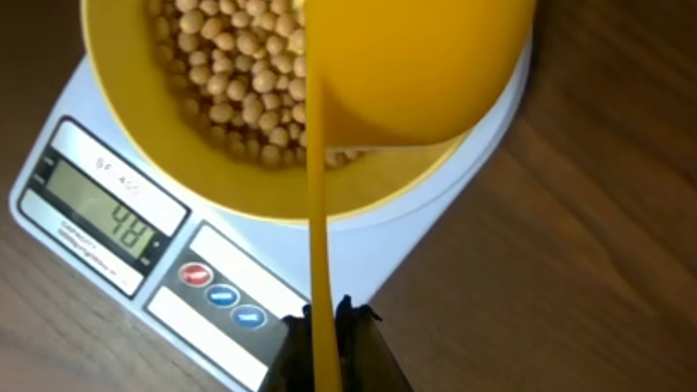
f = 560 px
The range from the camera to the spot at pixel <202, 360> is 247 millimetres.
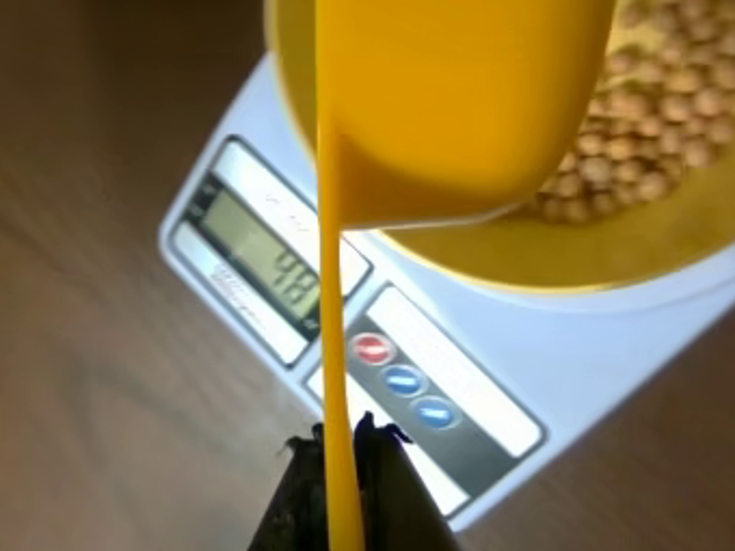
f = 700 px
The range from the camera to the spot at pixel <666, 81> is 179 millimetres.
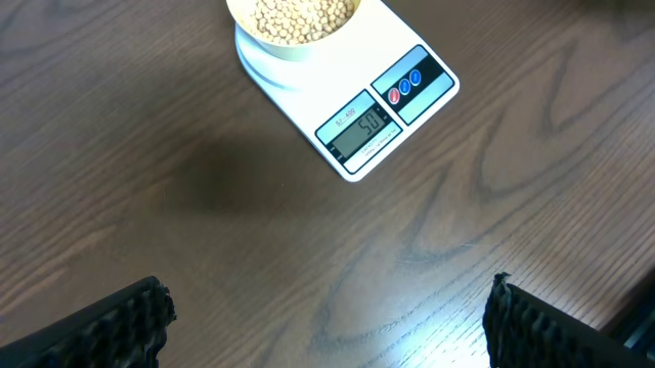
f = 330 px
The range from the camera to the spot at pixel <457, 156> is 329 millimetres.
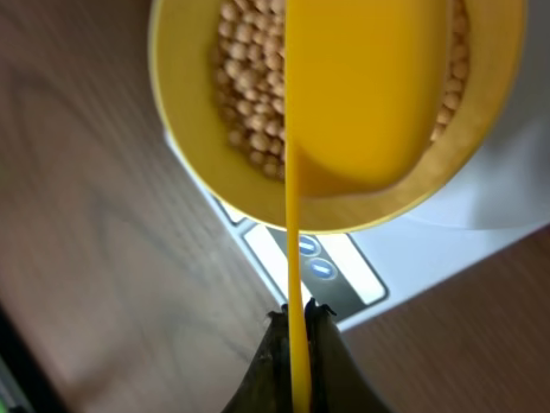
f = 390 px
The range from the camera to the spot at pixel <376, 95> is 93 millimetres.
